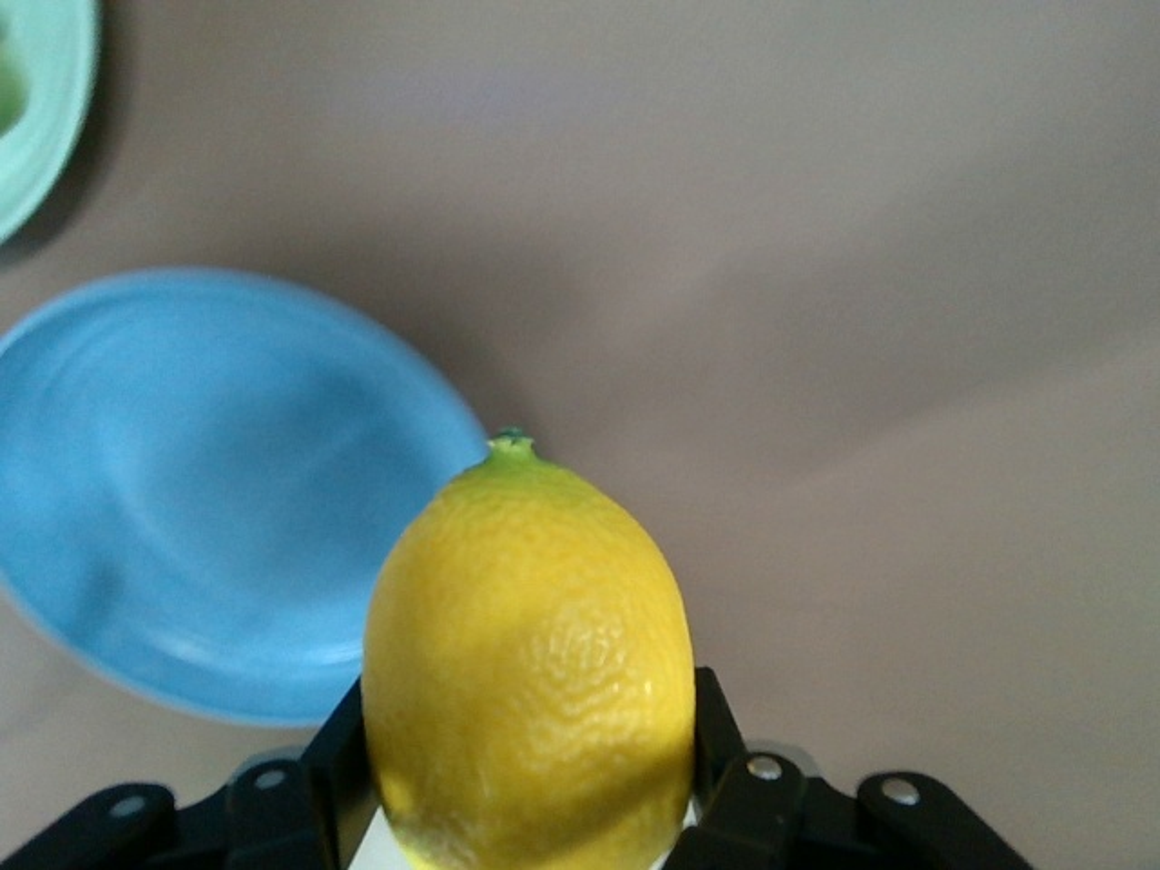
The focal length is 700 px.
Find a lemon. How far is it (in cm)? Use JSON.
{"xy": [530, 657], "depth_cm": 10.9}
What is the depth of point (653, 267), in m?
0.232
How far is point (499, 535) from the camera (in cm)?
11.9
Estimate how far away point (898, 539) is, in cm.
28.5
